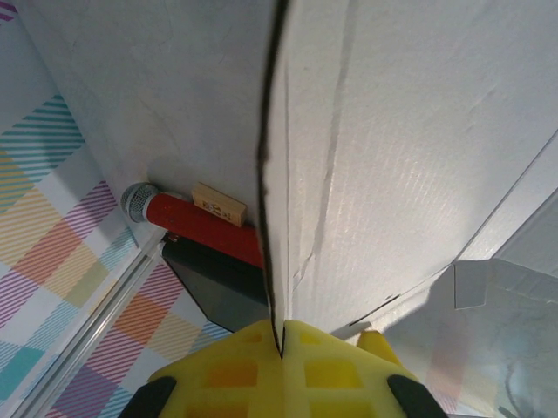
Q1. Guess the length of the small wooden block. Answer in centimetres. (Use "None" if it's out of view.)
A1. 6.5 centimetres

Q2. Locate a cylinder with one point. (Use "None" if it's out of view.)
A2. 200,222

